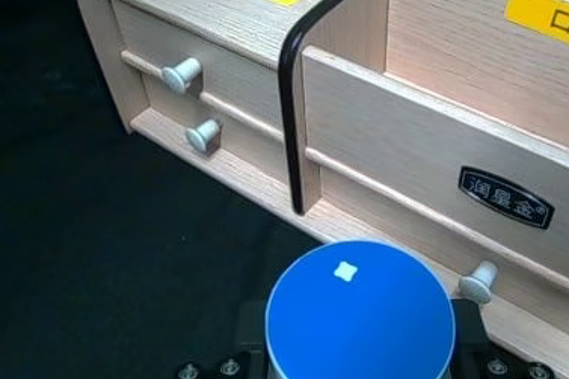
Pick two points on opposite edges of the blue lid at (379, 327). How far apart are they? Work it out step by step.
Actual size ≈ 4.6 cm
Endpoints: (266, 327), (453, 327)
Size in the image = 453 − 266 = 187 px
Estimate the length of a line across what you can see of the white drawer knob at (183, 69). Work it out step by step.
Actual size ≈ 1.6 cm
Endpoints: (168, 85), (195, 58)
Size in the image = √((195 − 168)² + (85 − 58)²) = 38 px
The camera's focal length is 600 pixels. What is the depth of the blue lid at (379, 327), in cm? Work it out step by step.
Depth = focal length × actual size ÷ size in the image = 600 × 4.6 ÷ 187 = 14.8 cm
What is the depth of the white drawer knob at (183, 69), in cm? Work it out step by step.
Depth = focal length × actual size ÷ size in the image = 600 × 1.6 ÷ 38 = 25.3 cm
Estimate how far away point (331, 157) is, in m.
0.226
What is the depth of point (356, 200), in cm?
24.1
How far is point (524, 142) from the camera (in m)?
0.166
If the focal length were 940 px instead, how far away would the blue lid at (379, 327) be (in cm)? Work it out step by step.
Depth = focal length × actual size ÷ size in the image = 940 × 4.6 ÷ 187 = 23.1 cm
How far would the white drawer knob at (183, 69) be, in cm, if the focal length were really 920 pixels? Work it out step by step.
Depth = focal length × actual size ÷ size in the image = 920 × 1.6 ÷ 38 = 38.7 cm
